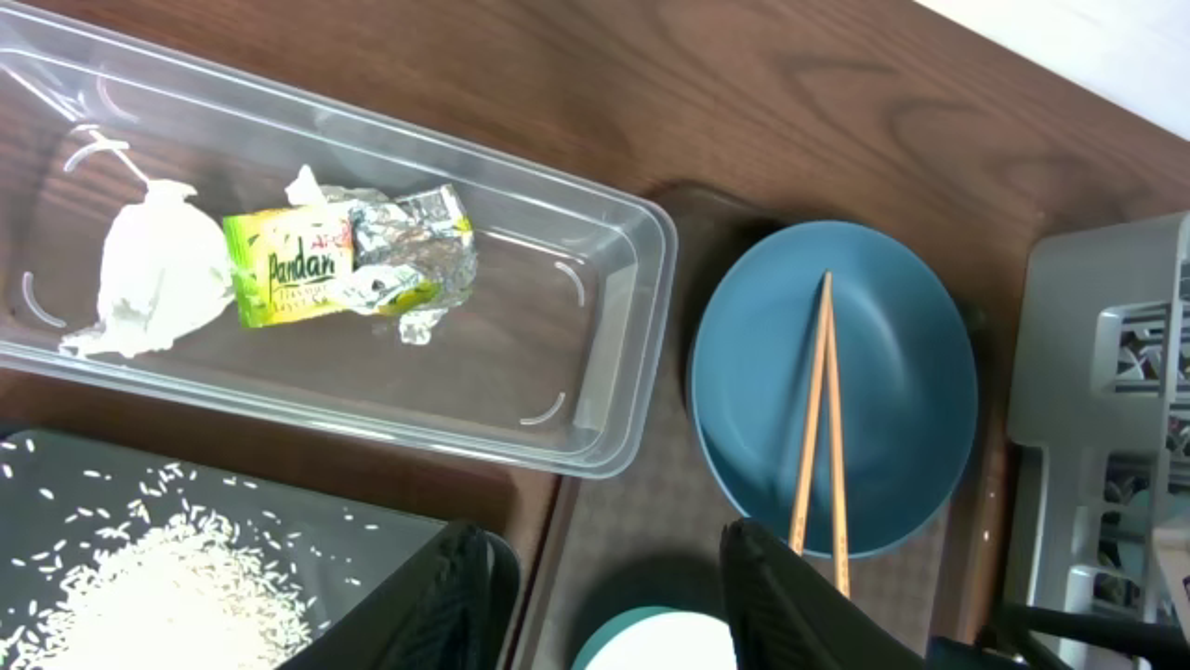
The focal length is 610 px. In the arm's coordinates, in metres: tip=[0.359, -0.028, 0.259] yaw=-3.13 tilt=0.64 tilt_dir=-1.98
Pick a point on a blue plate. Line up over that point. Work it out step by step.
Blue plate: at (906, 361)
Where the gripper would land: (479, 460)
Error right in the image: about 0.294 m
Error up in the image: about 0.056 m
Image right, in the arm's axes = (cos(yaw), sin(yaw)) = (cos(-3.13), sin(-3.13)) = (-1.000, -0.012)
Image up, in the arm's axes = (-sin(yaw), cos(yaw)) = (0.012, -1.000)
Move = error right * image right + error up * image up = 0.294 * (-1.000, -0.012) + 0.056 * (0.012, -1.000) = (-0.293, -0.060) m
New position = tip + move = (0.359, -0.028) + (-0.293, -0.060) = (0.066, -0.088) m
Length of the move = sqrt((-0.293)^2 + (-0.060)^2) = 0.299 m
Lined up to begin with (within 0.02 m)? 0.299 >= 0.02, so no
